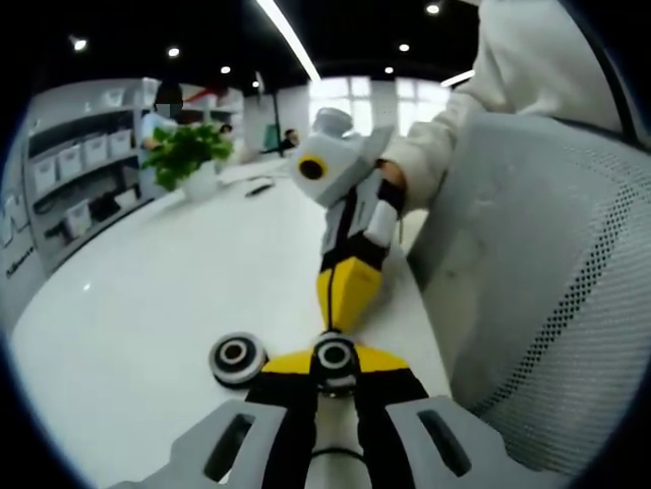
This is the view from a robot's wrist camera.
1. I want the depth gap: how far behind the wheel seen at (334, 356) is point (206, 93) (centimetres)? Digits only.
261
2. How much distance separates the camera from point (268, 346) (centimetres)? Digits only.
15
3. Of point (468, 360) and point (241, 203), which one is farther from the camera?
point (241, 203)
